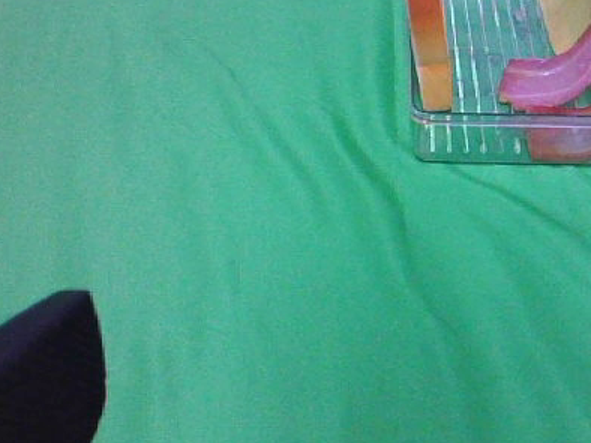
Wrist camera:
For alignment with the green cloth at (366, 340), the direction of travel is left.
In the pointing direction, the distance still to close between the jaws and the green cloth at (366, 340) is 8.7in.
